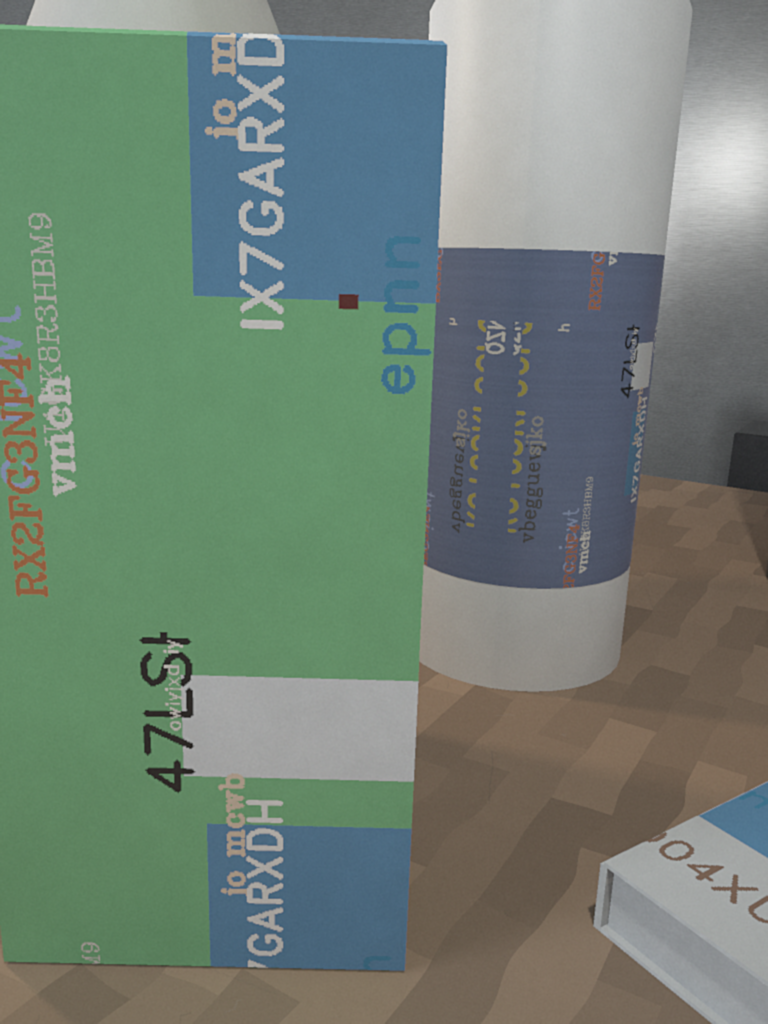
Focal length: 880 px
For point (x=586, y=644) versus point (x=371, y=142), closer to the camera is point (x=371, y=142).
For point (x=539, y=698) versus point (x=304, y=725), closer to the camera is point (x=304, y=725).
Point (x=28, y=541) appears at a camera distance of 0.165 m.
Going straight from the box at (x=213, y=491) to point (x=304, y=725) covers 0.051 m.
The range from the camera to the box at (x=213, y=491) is 0.163 m.
